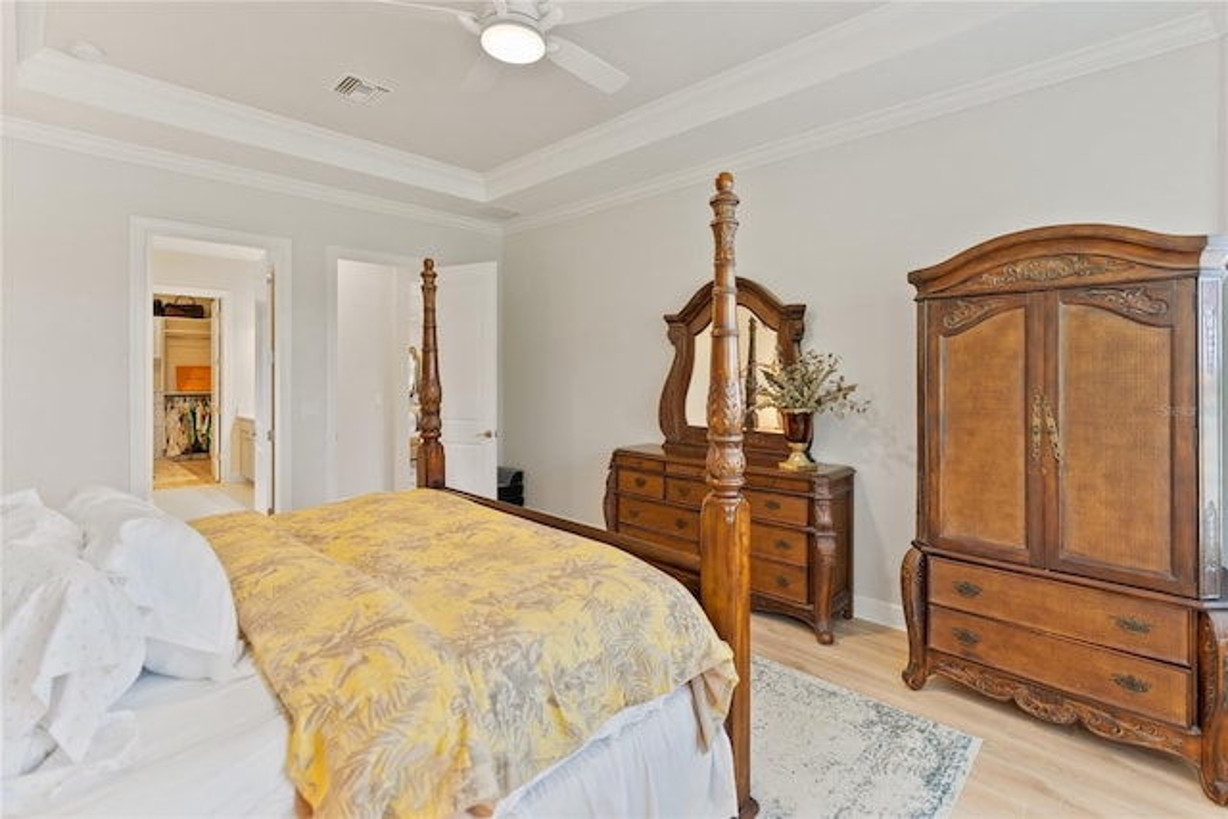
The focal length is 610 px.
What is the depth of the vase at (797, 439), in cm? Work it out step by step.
Opposite edges: (798, 408), (798, 470)
Actual span ~ 32.9 cm
Span in the image = 470 - 408 = 62 px
Depth = focal length * actual span / span in the image = 610 * 32.9 / 62 = 323.7 cm
